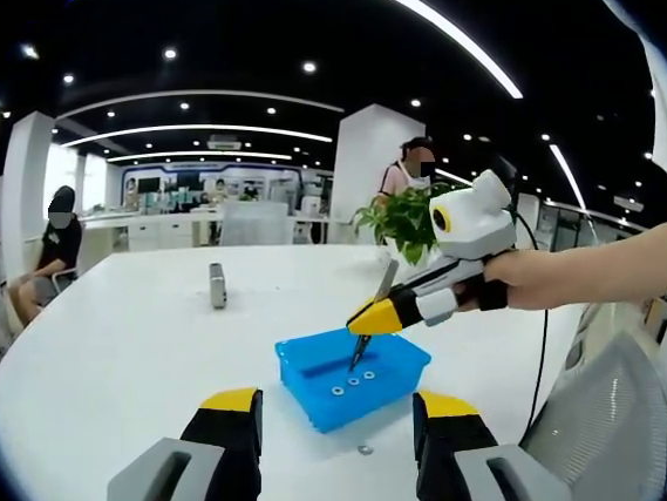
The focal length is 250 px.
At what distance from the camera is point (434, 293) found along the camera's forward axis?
0.186 m

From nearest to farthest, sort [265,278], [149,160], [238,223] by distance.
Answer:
[265,278], [238,223], [149,160]

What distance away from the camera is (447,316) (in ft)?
0.636

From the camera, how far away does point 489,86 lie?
2.061 meters

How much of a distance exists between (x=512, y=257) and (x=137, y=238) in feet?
9.400

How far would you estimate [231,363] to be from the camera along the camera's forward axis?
0.306 metres

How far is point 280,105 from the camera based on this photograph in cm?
380.0

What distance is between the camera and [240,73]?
2.582 meters

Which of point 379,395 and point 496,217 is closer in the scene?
point 496,217

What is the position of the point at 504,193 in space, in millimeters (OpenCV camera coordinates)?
(150, -55, 178)

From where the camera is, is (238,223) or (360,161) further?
(360,161)

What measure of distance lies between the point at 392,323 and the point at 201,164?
224.65 inches

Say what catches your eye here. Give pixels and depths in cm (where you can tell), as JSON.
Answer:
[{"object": "shallow blue plastic container", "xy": [300, 360], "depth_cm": 29.9}, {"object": "table", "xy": [129, 356]}]

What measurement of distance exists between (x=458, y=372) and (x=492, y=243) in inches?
9.72

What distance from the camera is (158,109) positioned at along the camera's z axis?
3.035 m

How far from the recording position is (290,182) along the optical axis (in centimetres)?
514.4

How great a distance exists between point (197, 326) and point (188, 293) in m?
0.170

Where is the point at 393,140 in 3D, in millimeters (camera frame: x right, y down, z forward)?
(827, -1571, 3189)
